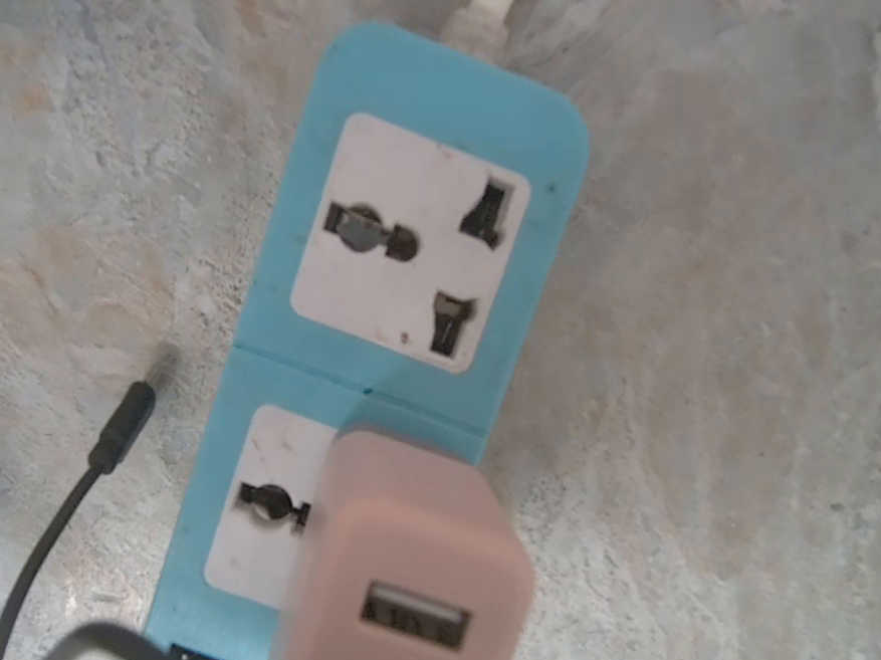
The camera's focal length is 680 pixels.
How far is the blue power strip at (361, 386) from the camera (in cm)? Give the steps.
Physical span: about 4.8 cm
Opposite edges: (233, 344), (490, 430)
Apparent span = sqrt((490 - 233)^2 + (430 - 344)^2) = 271 px
Distance = focal length * physical span / apparent span = 680 * 4.8 / 271 = 12.0 cm
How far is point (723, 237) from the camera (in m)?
0.15
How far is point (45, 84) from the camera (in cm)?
14.4
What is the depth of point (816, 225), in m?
0.15
